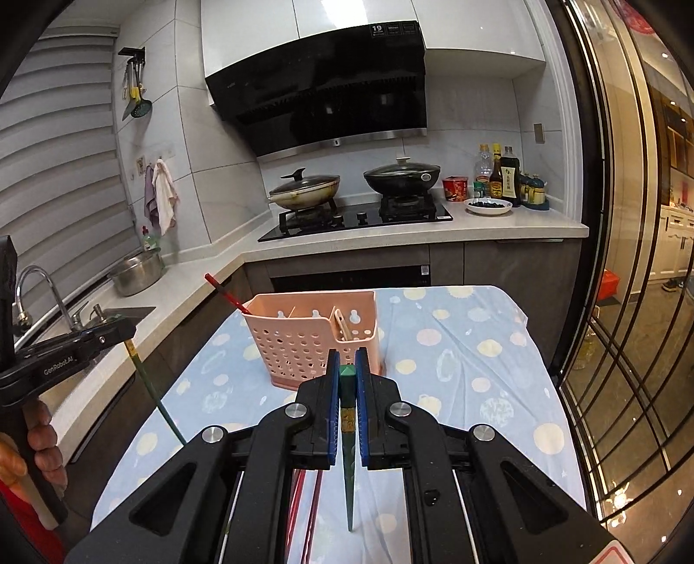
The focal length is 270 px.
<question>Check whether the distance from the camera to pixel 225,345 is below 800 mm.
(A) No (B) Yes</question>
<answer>B</answer>
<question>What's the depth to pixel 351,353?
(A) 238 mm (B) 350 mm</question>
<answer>B</answer>
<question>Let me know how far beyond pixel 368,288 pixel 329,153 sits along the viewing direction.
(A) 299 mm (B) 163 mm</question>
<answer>A</answer>
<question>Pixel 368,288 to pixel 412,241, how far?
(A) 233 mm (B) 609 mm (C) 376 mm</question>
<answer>A</answer>
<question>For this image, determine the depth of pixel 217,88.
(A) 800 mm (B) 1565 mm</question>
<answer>A</answer>
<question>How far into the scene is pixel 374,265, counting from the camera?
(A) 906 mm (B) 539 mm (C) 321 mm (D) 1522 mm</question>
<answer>A</answer>
